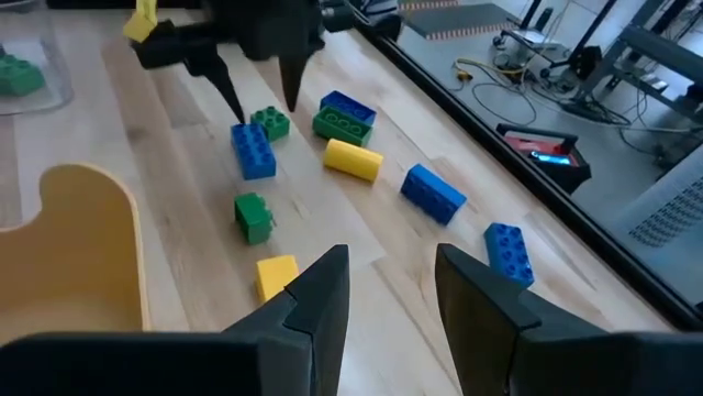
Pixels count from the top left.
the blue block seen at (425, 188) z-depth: 36.9 cm
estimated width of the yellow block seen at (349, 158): 2.9 cm
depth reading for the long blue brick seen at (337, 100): 44.8 cm
